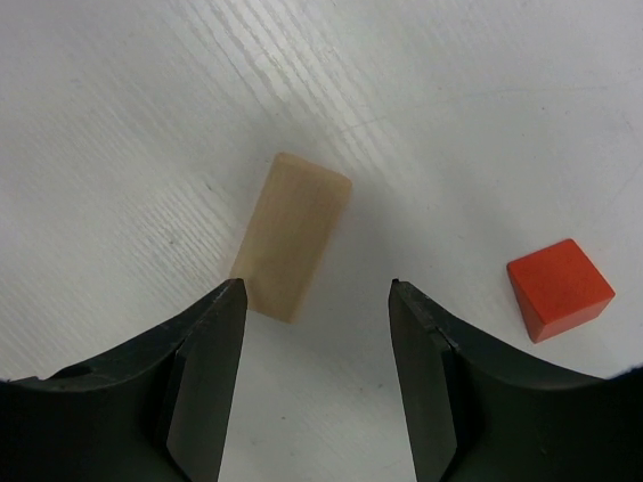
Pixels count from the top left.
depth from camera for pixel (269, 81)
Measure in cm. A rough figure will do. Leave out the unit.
16
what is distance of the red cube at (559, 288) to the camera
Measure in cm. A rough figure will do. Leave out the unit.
18
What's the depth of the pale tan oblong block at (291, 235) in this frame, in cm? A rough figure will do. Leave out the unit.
17
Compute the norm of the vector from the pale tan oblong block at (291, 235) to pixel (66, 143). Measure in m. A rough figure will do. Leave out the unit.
0.09
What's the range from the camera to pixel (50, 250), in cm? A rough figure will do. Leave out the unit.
17
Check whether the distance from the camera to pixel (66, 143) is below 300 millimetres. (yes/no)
Yes
